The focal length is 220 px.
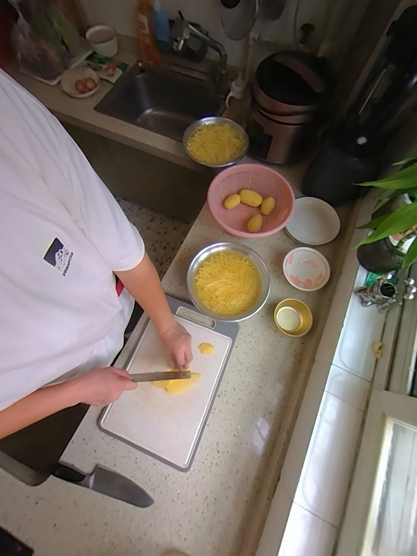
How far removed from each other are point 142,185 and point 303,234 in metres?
1.135

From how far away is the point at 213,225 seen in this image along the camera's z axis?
2.700 feet

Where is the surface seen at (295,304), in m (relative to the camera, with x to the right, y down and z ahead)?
(0.281, 0.086, 0.703)

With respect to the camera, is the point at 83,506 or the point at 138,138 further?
the point at 138,138

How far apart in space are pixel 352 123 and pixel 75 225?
2.521 ft

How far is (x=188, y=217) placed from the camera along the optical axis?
1600 mm

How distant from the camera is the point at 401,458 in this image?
1.443 feet

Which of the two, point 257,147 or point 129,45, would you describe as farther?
point 129,45

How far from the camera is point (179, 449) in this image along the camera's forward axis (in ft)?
1.957

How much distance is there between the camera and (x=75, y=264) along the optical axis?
0.310 meters

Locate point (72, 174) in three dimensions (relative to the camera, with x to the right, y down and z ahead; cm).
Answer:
(-15.8, -12.1, 25.2)

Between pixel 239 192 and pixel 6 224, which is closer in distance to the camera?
pixel 6 224

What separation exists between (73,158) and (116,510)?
2.658ft

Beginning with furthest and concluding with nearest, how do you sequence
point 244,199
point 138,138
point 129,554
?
1. point 138,138
2. point 244,199
3. point 129,554

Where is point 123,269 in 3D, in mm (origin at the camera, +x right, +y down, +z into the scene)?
(-166, -16, 426)

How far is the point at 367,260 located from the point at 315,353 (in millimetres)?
301

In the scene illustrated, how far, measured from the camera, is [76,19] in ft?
3.303

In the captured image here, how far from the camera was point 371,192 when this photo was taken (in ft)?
2.433

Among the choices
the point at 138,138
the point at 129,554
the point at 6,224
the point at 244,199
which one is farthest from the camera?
the point at 138,138

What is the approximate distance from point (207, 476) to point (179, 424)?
148mm

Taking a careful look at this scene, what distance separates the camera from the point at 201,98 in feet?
3.520

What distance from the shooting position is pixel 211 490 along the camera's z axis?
0.580 m

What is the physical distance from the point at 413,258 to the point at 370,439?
0.385 m
